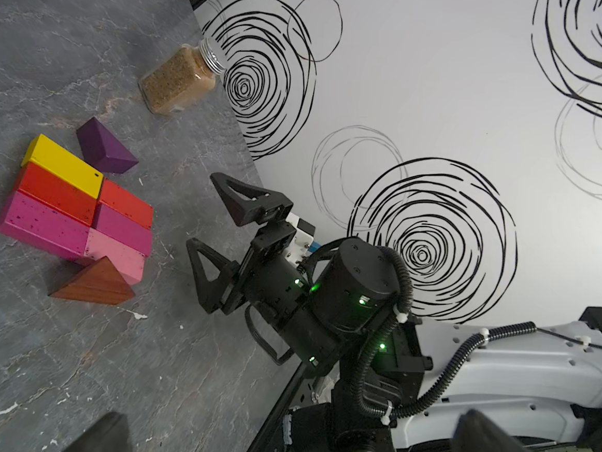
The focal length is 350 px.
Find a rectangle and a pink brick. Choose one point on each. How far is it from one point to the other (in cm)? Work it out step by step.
Rectangle: at (112, 221), depth ≈ 33.4 cm
Pink brick: at (32, 223), depth ≈ 26.5 cm
Gap across the image ≈ 2.6 cm
Depth gap = 33.4 − 26.5 = 6.9 cm
Total distance = √(gap across the image² + depth gap²) = √(2.6² + 6.9²) = 7.4 cm
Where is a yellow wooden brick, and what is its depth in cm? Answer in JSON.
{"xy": [46, 152], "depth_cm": 29.7}
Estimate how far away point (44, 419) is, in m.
0.240
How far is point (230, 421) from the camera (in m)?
0.398
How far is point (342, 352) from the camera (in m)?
0.326
